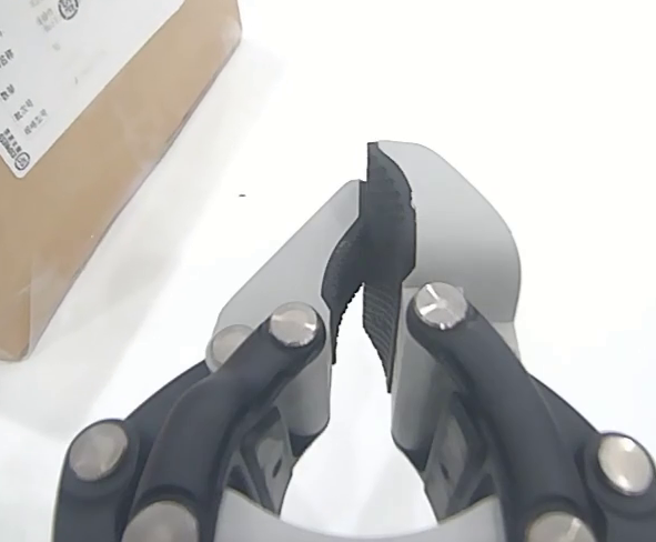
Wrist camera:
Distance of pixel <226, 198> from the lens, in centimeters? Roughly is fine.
Roughly 30 centimeters
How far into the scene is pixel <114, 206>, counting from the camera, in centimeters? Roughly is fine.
Roughly 29 centimeters
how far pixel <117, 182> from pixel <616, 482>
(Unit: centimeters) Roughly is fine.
Roughly 27 centimeters
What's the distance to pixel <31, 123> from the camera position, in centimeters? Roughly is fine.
Roughly 21 centimeters
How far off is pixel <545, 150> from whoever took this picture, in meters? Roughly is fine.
Roughly 0.31 meters
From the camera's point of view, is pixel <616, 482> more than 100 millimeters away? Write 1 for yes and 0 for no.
0
